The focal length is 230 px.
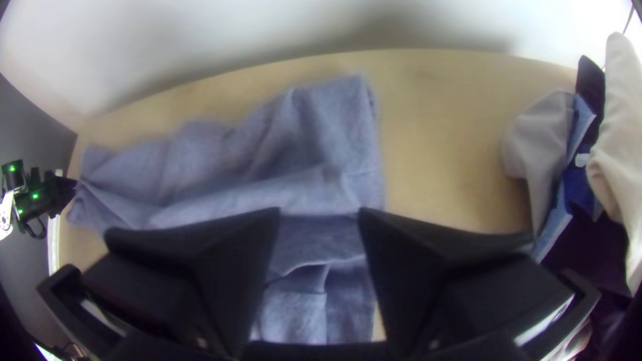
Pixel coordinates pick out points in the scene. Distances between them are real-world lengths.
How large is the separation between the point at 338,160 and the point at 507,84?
200 mm

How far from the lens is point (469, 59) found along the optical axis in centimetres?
19.5

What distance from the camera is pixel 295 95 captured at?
187 millimetres

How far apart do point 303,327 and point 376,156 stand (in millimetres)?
130

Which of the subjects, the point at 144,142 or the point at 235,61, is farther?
the point at 235,61

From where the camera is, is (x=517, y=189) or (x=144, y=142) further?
(x=144, y=142)

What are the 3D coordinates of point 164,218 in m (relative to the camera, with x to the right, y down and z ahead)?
(-0.134, 0.056, 0.158)

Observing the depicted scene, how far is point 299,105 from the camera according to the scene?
18.4 centimetres

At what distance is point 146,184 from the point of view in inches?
8.37

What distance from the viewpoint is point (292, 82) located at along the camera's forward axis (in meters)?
0.229

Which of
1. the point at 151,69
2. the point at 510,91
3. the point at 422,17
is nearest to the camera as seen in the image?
the point at 510,91

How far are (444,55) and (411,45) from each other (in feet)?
0.563

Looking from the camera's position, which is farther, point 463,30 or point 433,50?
point 463,30

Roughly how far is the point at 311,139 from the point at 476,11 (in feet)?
1.138

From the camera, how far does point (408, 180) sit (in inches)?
6.55

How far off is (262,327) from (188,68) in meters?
0.493

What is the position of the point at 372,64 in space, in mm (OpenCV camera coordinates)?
(51, -90, 216)

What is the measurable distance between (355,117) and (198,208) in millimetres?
137

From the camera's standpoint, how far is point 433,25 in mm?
304

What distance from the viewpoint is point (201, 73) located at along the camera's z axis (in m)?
0.435

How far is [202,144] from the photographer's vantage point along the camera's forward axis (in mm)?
186

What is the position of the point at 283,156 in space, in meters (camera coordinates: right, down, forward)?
(-0.028, 0.003, 0.168)

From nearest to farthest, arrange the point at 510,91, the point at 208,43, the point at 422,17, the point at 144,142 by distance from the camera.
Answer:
the point at 510,91 → the point at 144,142 → the point at 422,17 → the point at 208,43
